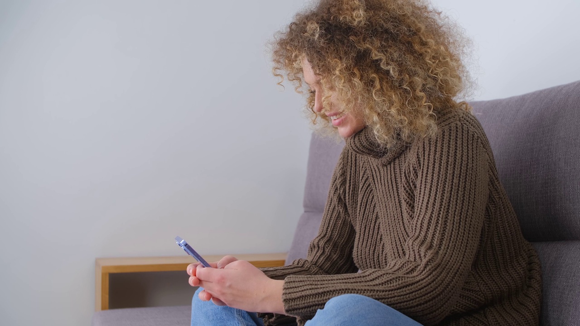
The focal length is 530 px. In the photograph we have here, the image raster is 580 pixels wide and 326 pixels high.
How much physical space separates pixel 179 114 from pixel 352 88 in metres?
1.31

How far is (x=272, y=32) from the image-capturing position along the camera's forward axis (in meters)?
2.34

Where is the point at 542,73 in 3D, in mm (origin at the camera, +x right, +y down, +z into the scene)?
(650, -231, 1354)

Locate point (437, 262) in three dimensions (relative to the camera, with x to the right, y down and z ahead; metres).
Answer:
(0.23, 0.15, 0.82)

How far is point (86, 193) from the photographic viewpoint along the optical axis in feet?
6.63

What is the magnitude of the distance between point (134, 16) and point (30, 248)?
3.19 feet

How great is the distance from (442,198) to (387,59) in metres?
0.28

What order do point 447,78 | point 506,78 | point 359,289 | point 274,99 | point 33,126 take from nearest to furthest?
point 359,289 < point 447,78 < point 506,78 < point 33,126 < point 274,99

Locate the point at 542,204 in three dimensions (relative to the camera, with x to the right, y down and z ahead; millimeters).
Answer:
(475, 78, 990)

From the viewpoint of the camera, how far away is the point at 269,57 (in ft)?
7.43

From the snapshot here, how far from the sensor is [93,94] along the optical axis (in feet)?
6.63

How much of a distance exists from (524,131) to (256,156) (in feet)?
4.62

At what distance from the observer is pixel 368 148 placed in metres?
1.05

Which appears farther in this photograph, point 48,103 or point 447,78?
point 48,103

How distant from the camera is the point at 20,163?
1.92m

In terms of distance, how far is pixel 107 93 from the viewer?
2043mm

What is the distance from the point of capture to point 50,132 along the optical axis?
196cm

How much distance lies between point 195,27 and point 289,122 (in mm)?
579

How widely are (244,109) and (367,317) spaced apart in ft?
5.45

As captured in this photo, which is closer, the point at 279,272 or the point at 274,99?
the point at 279,272

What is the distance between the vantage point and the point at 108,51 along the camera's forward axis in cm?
204

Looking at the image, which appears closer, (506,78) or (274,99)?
(506,78)

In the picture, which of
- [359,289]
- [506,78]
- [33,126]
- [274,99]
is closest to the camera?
[359,289]
